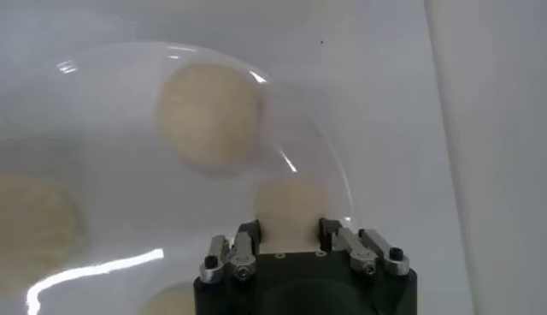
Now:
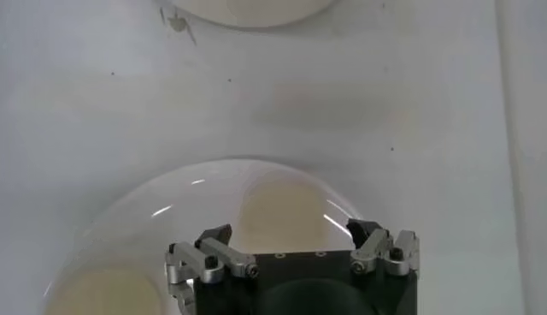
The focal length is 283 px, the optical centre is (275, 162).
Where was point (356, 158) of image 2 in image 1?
[289, 50]
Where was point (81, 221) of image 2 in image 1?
out of view
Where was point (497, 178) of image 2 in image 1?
[426, 68]
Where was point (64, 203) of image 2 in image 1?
out of view
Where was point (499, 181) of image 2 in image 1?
[427, 70]
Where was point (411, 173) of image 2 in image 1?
[346, 64]
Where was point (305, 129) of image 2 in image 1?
[230, 20]
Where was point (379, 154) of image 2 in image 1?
[311, 45]
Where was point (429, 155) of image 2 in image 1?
[361, 46]
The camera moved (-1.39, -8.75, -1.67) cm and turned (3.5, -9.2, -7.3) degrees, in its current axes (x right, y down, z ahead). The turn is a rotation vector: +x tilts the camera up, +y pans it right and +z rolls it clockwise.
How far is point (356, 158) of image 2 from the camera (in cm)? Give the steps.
Same point in image 1: (289, 50)
Lens distortion: small
Without the rotation = (289, 50) rotated by (-3.5, 9.2, 7.3) degrees = (348, 73)
Disparity in y = 73 − 158 = -85 px
Pixels from centre = 73 − 162 = -89 px
Depth = (focal length × move down − pixels from centre × move ahead) / disparity = (283 × (-8.75) − (-89) × (-1.67)) / (-85) = (-2476.25 − 148.63) / (-85) = -2624.88 / (-85) = 30.9 cm
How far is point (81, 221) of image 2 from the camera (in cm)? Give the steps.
Same point in image 1: out of view, so can't triangulate
Depth by eye ≈ 25.0 cm
